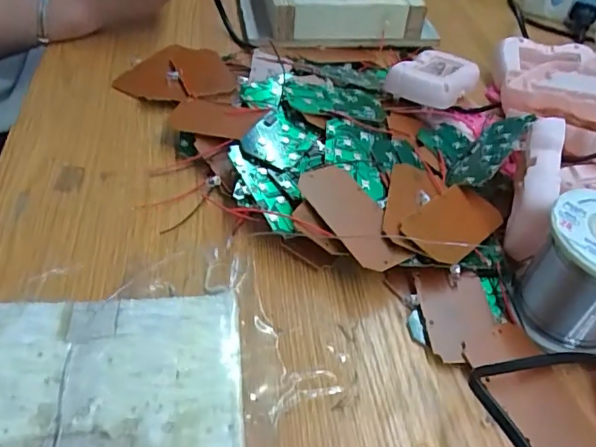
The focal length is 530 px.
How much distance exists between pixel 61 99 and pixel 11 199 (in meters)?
0.113

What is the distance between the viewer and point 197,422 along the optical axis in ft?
0.729

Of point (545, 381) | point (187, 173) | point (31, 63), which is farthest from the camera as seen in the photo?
point (31, 63)

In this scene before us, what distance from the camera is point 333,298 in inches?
11.21

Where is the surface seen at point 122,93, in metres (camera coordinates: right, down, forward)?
(-0.130, -0.097, 0.401)

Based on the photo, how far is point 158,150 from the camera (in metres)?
0.361

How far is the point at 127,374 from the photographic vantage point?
0.774ft

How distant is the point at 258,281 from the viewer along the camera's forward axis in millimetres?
285

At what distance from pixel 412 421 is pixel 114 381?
13.2cm

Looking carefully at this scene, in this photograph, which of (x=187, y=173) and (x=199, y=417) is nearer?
(x=199, y=417)

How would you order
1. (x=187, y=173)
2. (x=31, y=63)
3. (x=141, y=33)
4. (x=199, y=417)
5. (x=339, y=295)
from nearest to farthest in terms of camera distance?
1. (x=199, y=417)
2. (x=339, y=295)
3. (x=187, y=173)
4. (x=141, y=33)
5. (x=31, y=63)

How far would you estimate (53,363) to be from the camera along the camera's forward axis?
23.8 cm

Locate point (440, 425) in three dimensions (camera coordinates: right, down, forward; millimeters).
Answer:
(65, 91, 238)

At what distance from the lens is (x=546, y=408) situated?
0.245m

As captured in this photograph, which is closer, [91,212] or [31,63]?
[91,212]

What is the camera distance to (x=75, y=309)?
0.843ft

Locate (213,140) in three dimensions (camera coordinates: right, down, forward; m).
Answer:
(-0.054, -0.054, 0.345)

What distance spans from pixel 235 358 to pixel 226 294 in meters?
0.038

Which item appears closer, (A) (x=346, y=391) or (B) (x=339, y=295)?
(A) (x=346, y=391)

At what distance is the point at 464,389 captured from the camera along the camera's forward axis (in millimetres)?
250

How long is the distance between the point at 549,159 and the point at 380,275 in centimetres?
11.8

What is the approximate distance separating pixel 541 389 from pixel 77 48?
42.0 centimetres

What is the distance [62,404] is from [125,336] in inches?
1.48
